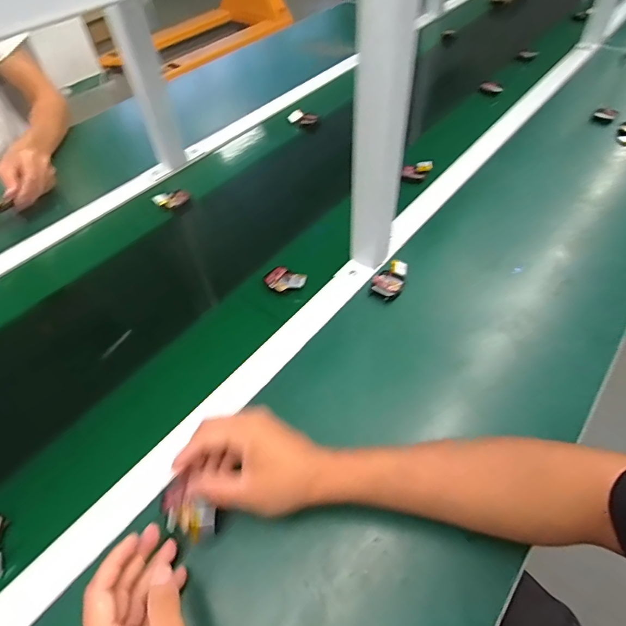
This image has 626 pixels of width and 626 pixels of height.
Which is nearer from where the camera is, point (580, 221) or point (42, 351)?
point (580, 221)

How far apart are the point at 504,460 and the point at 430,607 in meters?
0.140

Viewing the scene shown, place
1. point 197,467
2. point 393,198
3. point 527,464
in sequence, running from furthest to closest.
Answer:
point 393,198
point 197,467
point 527,464

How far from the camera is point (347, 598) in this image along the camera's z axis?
0.358m

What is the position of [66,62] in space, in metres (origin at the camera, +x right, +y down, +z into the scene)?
(-1.177, -1.195, 2.031)

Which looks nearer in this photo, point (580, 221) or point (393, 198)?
point (393, 198)

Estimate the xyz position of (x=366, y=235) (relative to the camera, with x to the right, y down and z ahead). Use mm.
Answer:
(69, -101, 555)

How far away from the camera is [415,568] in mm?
368

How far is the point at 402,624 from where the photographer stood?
34.7 cm

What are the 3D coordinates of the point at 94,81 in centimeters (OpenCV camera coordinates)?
(-108.8, -115.3, 212.0)

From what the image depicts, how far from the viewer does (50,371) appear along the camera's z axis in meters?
0.766

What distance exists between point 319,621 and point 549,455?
0.228 metres

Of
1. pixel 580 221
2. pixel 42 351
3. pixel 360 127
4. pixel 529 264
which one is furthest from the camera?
pixel 42 351

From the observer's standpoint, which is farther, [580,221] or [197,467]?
[580,221]

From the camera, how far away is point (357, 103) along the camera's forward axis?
1.435 feet

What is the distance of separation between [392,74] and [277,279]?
0.939 feet

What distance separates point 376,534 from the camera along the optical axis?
0.381 metres

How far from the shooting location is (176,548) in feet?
1.202

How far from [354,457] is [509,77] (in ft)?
3.357

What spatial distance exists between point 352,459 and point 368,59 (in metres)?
0.364

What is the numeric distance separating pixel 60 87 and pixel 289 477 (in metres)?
2.485

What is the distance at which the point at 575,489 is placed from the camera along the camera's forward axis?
32.3 centimetres

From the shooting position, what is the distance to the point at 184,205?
714 millimetres
